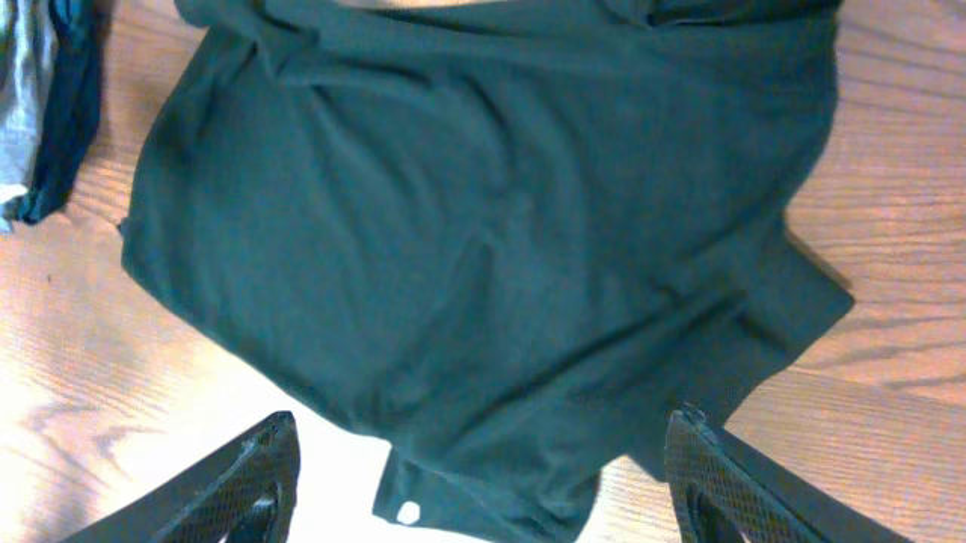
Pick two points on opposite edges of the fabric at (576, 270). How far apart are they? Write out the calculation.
Actual size ≈ 59.8 cm
Opposite edges: (129, 270), (818, 270)
Apparent size = 818 - 129 = 689 px
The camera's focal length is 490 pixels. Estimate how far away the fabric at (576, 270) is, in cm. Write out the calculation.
Distance = focal length * actual size / apparent size = 490 * 59.8 / 689 = 42.5 cm
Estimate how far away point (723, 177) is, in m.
0.36
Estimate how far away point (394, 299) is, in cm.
41.7
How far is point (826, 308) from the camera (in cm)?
34.3
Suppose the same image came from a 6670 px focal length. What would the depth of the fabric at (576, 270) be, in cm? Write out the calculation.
Distance = focal length * actual size / apparent size = 6670 * 59.8 / 689 = 578.9 cm
